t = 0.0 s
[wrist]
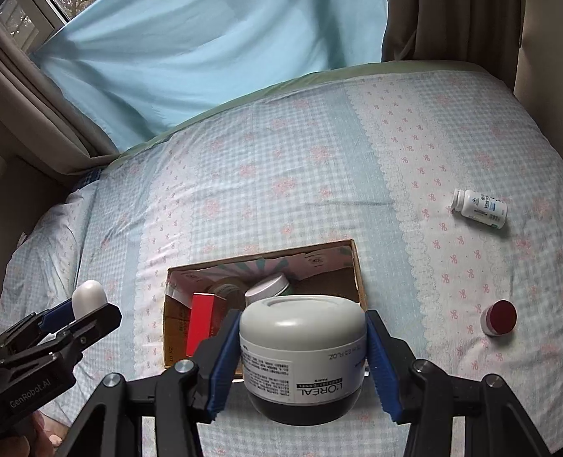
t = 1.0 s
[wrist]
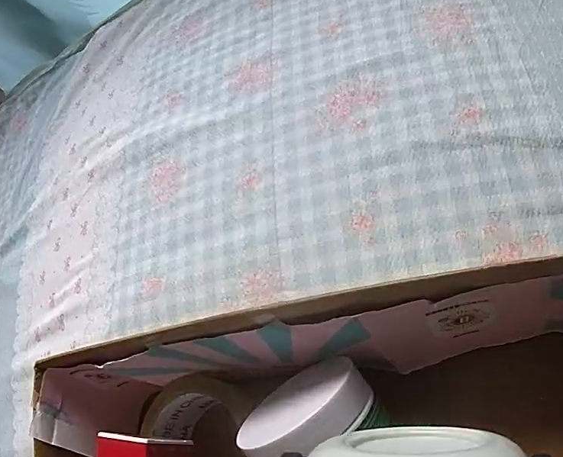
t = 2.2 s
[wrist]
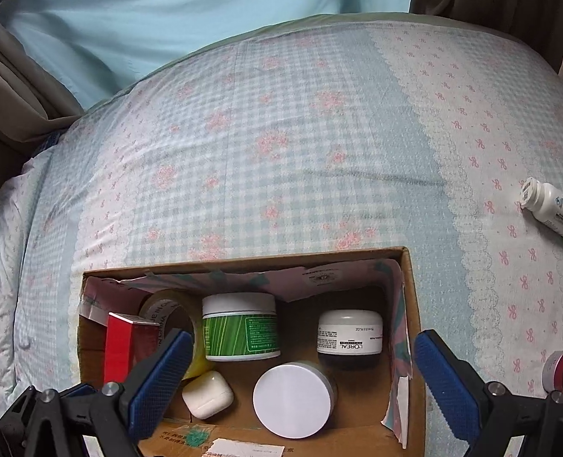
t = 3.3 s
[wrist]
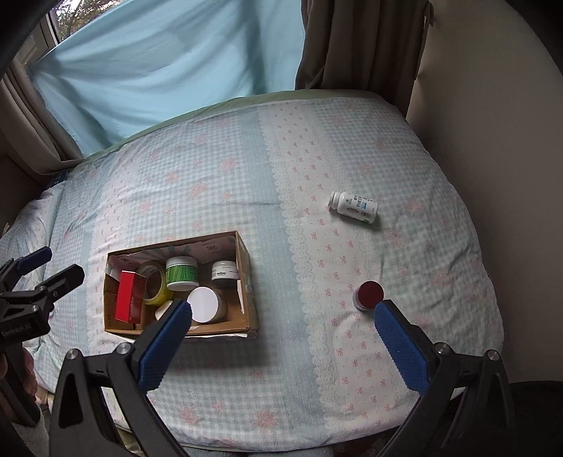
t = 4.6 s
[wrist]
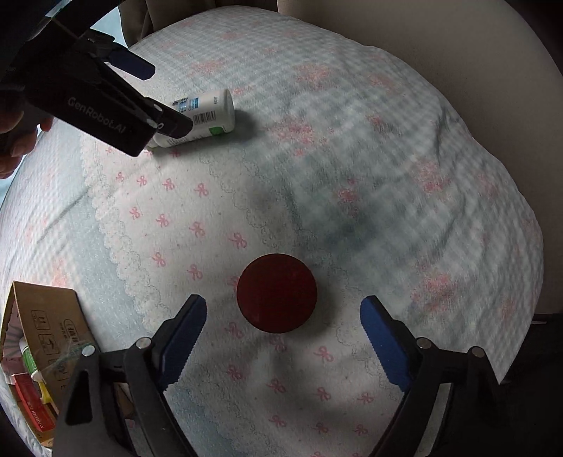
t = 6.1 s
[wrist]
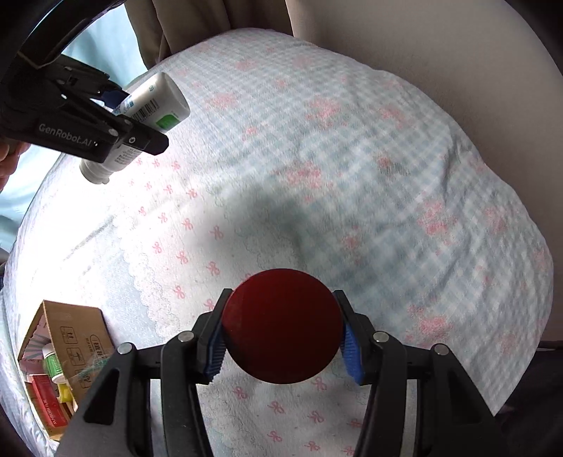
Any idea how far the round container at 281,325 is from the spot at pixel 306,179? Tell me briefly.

approx 17.3 centimeters

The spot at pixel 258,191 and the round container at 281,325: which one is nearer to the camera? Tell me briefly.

Should be the round container at 281,325.

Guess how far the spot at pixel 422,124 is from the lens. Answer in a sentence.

It's 22.0 centimeters away.

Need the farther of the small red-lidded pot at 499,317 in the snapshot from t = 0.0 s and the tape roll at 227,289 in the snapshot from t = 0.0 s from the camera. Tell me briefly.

The tape roll.

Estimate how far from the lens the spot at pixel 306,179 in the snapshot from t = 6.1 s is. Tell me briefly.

Roughly 22.0 centimeters from the viewpoint.

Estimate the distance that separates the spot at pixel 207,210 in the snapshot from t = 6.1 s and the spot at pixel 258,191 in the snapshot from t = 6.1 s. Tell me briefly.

Best guess: 6.0 centimeters.

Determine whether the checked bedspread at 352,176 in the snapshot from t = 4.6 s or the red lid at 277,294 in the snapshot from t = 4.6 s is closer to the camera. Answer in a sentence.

The red lid is nearer.

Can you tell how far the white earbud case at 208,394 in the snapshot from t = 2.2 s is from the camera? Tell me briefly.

22.1 centimeters from the camera.

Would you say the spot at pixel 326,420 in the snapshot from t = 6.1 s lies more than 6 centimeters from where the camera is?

yes

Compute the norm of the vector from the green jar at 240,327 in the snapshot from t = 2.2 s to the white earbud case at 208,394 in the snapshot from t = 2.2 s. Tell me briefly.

Around 10.3 centimeters.

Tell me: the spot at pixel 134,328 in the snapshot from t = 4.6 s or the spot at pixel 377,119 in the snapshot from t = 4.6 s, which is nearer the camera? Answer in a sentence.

Pretty sure it's the spot at pixel 134,328 in the snapshot from t = 4.6 s.

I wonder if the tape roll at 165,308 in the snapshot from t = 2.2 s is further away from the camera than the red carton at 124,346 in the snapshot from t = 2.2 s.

yes

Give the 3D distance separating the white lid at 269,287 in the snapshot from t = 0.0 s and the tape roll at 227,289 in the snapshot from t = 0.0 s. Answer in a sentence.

I'd say 12.5 centimeters.

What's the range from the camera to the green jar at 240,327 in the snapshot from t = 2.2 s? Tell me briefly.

Estimated at 19.5 centimeters.

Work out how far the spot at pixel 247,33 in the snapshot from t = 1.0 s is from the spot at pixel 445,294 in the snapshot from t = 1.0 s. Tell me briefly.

Roughly 37.0 centimeters in a straight line.

